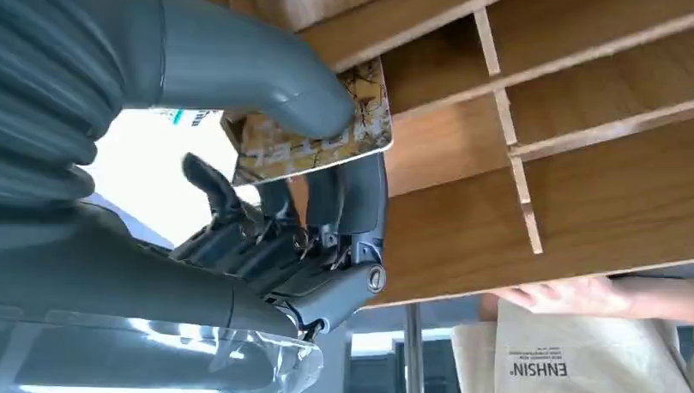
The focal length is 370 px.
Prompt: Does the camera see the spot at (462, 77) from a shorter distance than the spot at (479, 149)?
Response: Yep

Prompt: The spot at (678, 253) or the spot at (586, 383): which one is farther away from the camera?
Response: The spot at (586, 383)

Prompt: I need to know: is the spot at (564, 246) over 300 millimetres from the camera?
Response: Nope

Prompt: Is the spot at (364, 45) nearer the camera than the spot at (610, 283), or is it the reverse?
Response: The spot at (364, 45)

